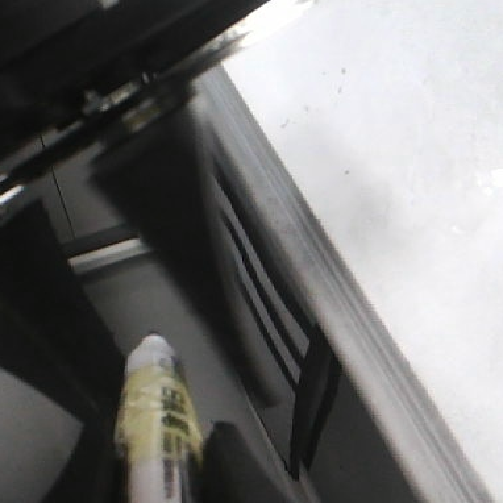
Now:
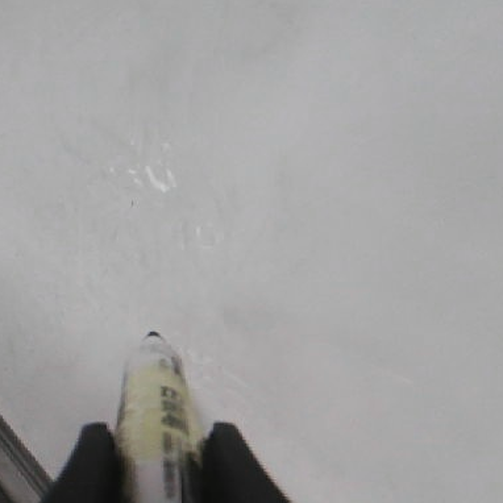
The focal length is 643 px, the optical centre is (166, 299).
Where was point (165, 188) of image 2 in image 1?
out of view
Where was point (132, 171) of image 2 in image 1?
out of view
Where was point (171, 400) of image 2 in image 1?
moved
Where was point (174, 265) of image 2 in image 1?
out of view
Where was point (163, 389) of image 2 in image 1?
moved
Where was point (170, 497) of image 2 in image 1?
moved
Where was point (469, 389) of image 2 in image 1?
out of view
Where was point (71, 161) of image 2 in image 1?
out of view
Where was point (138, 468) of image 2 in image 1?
moved
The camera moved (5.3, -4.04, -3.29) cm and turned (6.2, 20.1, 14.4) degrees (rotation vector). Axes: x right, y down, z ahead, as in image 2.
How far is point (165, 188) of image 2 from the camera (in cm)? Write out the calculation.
Same point in image 1: out of view, so can't triangulate
Depth: about 24.2 cm
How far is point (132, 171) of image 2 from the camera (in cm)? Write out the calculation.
Same point in image 1: out of view, so can't triangulate
Depth: about 25.0 cm
